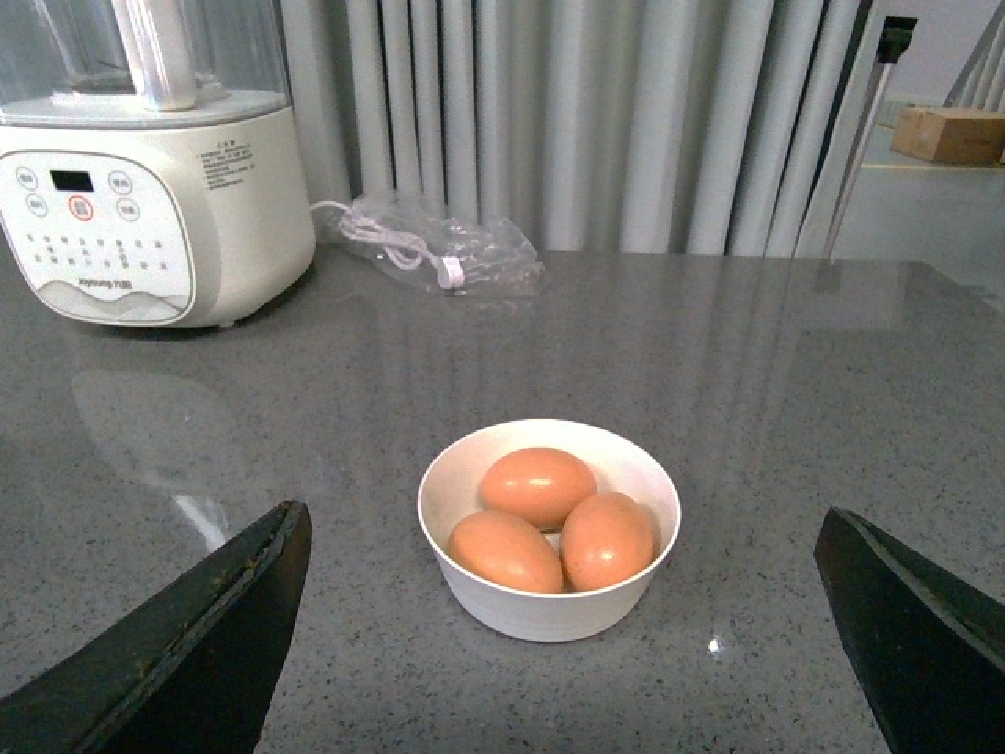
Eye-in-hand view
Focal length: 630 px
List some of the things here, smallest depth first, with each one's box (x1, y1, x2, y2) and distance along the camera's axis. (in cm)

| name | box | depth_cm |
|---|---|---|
| brown egg | [446, 511, 564, 594] | 26.6 |
| brown egg | [561, 492, 655, 591] | 26.8 |
| brown egg | [479, 448, 597, 531] | 30.3 |
| white bowl | [418, 419, 680, 642] | 30.9 |
| white kitchen appliance | [0, 0, 314, 327] | 43.5 |
| clear plastic bag | [314, 192, 548, 297] | 65.5 |
| white power cable | [309, 199, 465, 291] | 66.4 |

